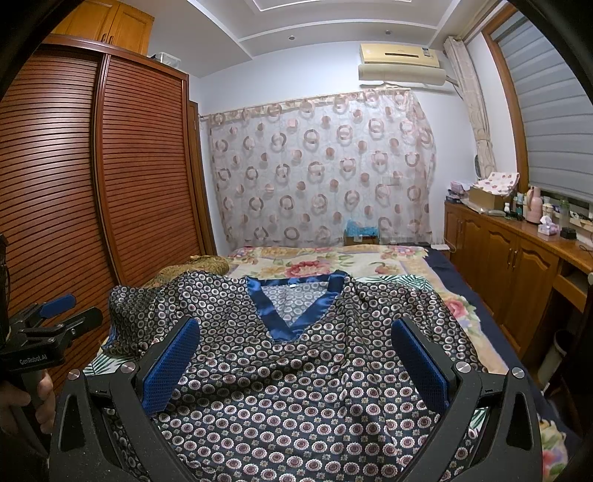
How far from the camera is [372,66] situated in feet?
4.926

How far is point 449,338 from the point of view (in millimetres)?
285

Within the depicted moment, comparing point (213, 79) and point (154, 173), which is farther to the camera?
point (213, 79)

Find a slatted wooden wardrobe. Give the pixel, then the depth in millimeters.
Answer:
(111, 185), 760 millimeters

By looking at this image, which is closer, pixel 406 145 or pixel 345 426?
pixel 345 426

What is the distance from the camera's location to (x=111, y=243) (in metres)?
0.775

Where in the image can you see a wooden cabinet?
(519, 267)

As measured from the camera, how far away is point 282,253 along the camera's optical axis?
5.259 feet

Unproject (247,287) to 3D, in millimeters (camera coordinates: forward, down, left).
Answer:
(527, 80, 112)

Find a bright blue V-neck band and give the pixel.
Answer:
(274,315)

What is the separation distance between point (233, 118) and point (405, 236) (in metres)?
2.183

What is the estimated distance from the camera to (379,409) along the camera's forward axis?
193 mm

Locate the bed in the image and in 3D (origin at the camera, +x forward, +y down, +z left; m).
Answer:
(371, 260), at (1.349, 0.042, -0.465)

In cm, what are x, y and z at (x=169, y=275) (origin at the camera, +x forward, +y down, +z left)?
(54.1, 5.8, 33.3)

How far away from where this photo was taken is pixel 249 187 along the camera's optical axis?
2315 mm

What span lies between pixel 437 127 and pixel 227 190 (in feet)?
7.690

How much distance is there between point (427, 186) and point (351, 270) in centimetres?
139.9

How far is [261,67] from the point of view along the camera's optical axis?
1871 millimetres

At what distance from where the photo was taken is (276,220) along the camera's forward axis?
2363mm

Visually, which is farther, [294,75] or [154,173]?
[294,75]

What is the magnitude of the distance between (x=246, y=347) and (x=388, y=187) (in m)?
2.098
